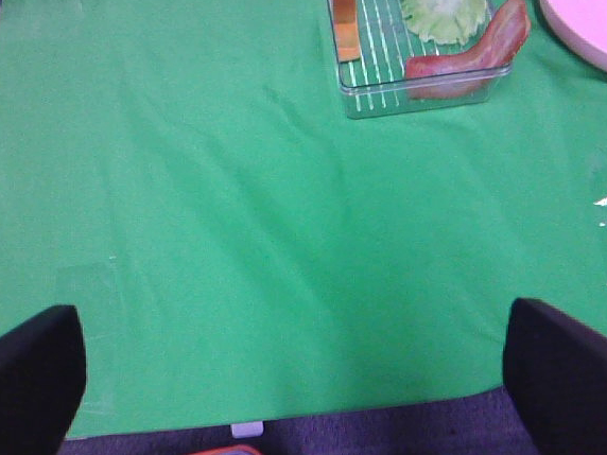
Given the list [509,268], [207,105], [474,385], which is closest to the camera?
[474,385]

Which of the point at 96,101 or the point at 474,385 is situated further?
the point at 96,101

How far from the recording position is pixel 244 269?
1.295 feet

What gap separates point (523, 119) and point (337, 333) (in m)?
0.233

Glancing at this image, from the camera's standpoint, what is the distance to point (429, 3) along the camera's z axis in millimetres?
485

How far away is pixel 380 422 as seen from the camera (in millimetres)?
414

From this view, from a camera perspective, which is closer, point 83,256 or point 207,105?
point 83,256

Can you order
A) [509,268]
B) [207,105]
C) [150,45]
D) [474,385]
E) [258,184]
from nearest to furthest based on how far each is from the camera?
[474,385], [509,268], [258,184], [207,105], [150,45]

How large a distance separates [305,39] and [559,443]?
0.436 meters

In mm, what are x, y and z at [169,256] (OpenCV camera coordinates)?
(-103, 22, 403)

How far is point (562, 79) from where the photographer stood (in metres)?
0.445

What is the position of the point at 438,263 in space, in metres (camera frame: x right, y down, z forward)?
(0.099, 0.026, 0.387)

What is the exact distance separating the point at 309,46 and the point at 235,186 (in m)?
0.156

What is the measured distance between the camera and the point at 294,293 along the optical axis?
1.264 ft

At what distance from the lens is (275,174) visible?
16.71 inches

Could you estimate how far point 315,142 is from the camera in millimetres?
435

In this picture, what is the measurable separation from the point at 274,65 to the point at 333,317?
23.6 centimetres

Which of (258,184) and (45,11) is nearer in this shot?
(258,184)

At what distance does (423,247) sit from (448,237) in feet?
0.067

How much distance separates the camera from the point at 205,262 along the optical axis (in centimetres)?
39.9

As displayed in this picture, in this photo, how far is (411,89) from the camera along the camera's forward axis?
0.407 metres

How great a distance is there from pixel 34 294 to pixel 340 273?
0.231m

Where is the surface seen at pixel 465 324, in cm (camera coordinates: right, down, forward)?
(11.2, 6.7, 37.1)
